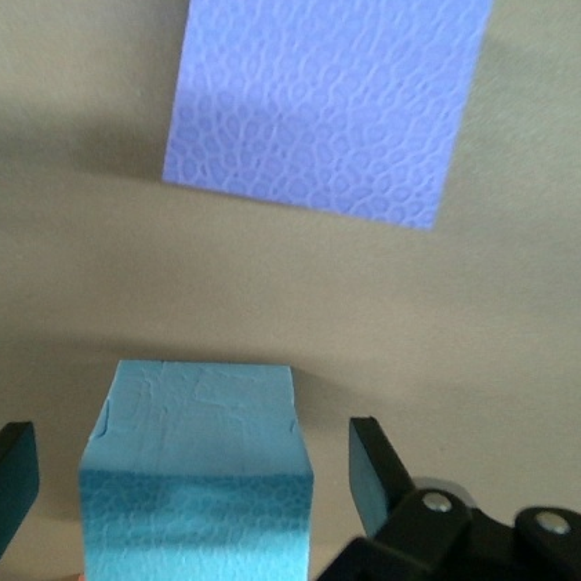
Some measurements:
Right now, the blue block at pixel (196, 483) is 1.4 inches from the gripper tips.
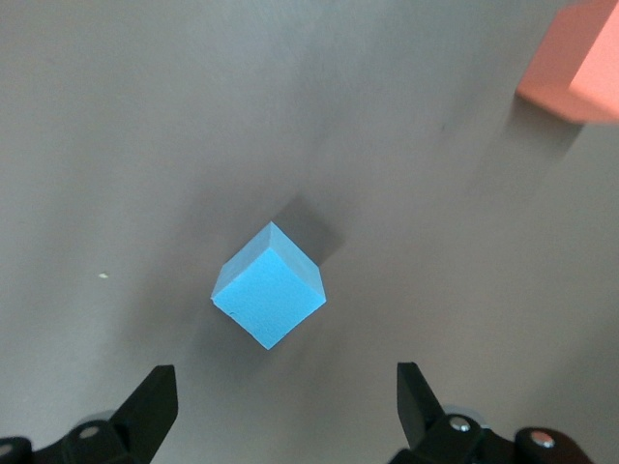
Right now, the orange block at pixel (576, 67) is 10.1 inches from the gripper tips.
